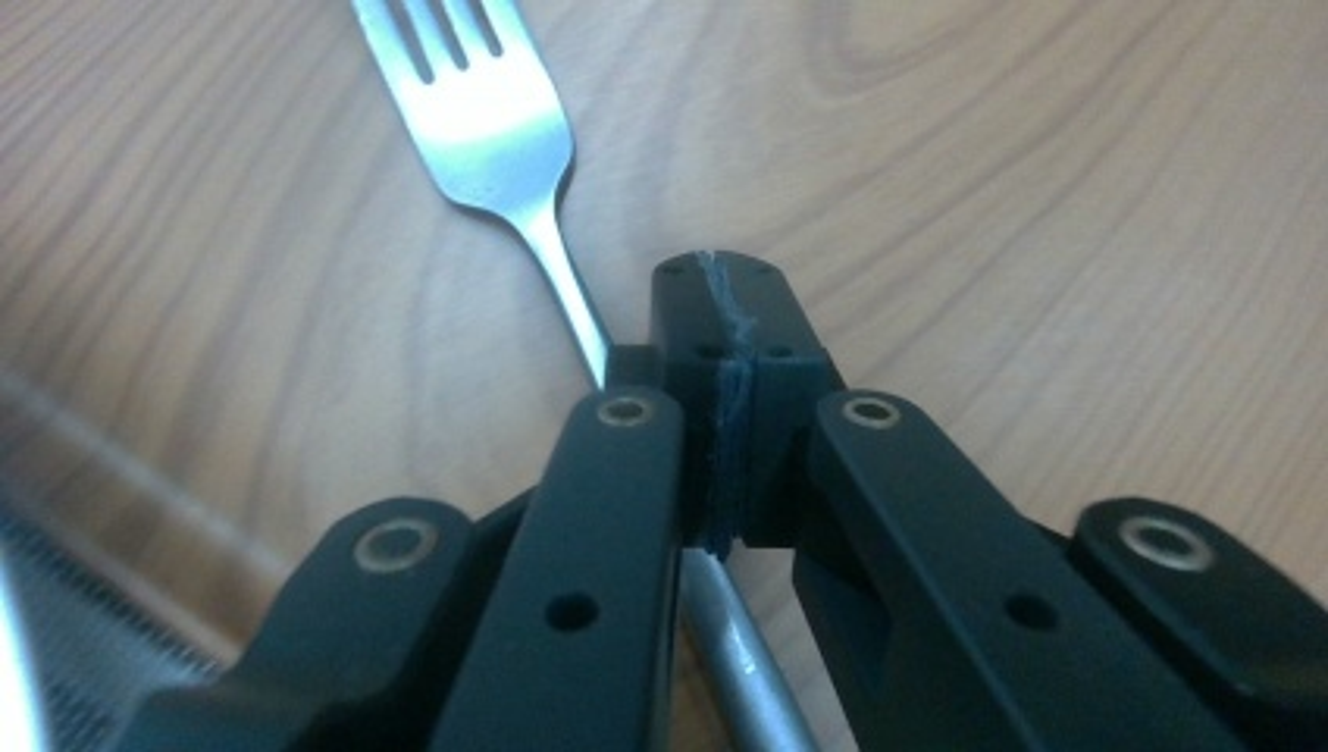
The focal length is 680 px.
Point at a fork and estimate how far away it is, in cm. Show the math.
Pixel: (502, 142)
Edges: (457, 202), (574, 149)
Apparent size = √((574 - 457)² + (202 - 149)²) = 128 px
Physical size ≈ 2.1 cm
Distance = focal length × physical size / apparent size = 680 × 2.1 / 128 = 11.2 cm
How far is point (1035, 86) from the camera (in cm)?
12.2
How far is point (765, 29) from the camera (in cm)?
11.7
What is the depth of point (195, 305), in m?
0.10
